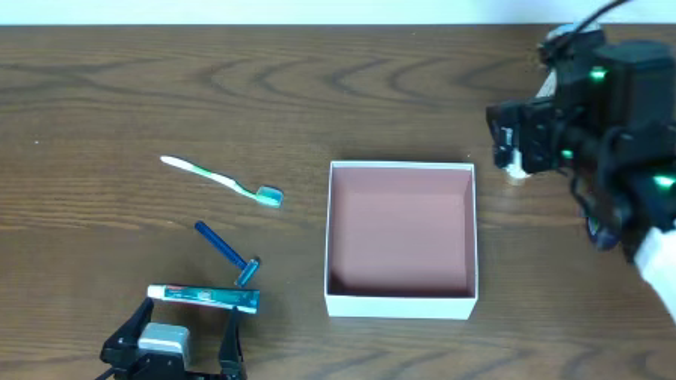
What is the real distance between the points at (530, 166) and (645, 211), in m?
0.190
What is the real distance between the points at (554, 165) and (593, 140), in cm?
8.4
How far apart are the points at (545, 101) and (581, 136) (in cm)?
6.4
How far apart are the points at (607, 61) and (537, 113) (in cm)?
11.5
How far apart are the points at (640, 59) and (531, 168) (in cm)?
16.6
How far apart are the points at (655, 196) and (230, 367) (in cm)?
42.9
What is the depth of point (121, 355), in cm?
69.9
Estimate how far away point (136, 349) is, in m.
0.752
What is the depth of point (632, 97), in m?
0.527
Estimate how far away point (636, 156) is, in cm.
55.4
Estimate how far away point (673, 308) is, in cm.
50.5
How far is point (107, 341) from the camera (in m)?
0.701
